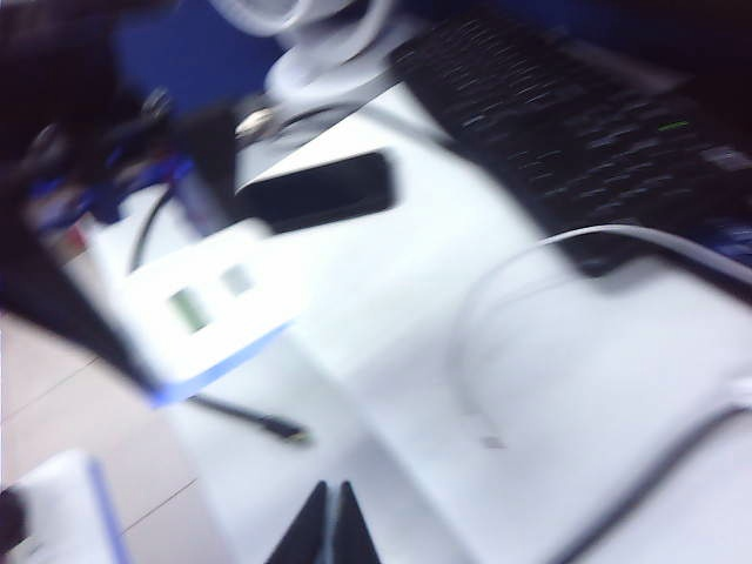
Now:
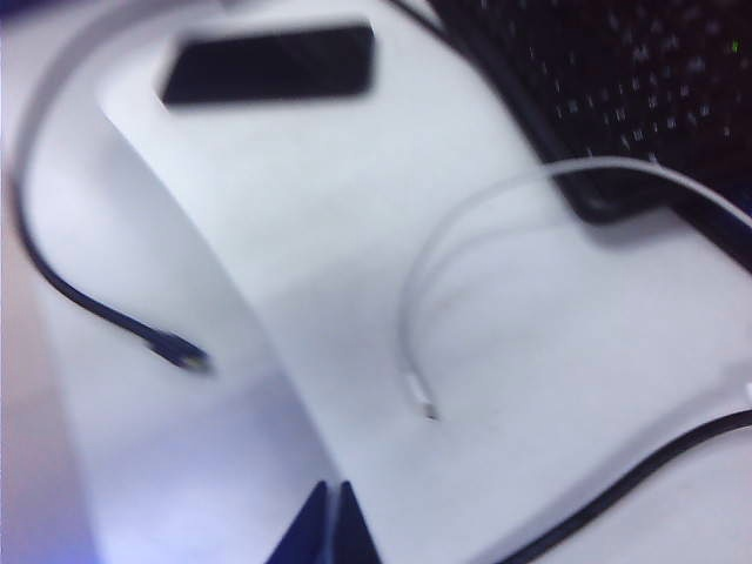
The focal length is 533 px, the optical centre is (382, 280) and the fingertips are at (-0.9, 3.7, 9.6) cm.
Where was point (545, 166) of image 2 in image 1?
[547, 238]
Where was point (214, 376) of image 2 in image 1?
[316, 446]
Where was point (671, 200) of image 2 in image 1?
[649, 248]
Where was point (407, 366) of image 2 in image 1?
[470, 410]
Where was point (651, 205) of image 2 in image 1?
[638, 253]
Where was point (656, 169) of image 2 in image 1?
[629, 230]
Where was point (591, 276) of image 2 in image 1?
[601, 318]
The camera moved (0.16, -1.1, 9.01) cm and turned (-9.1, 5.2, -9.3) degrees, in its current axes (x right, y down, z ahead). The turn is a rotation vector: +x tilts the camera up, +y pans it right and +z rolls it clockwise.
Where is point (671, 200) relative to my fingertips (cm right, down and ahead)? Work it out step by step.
Same point in image 1: (649, 248)
Lens distortion: small
With the camera's turn undone = (649, 248) rotated by (9.1, -5.2, 9.3) degrees = (603, 204)
Parallax in x = 603 - 671 = -68 px
Pixels from centre = 603 - 382 = 221 px
Depth = (focal length × move right - pixels from centre × move ahead) / parallax = (533 × 0.16 - 221 × 9.01) / (-68) = (85.28 - 1991.21) / (-68) = -1905.93 / (-68) = 28.0 cm
Right of the camera ≈ 15.1 cm
Down from the camera ≈ -4.1 cm
Offset = (right, down, depth) - fingertips = (15.1, -4.1, 28.0) - (-0.9, 3.7, 9.6) = (16.0, -7.8, 18.4) cm
Between the fingers? no
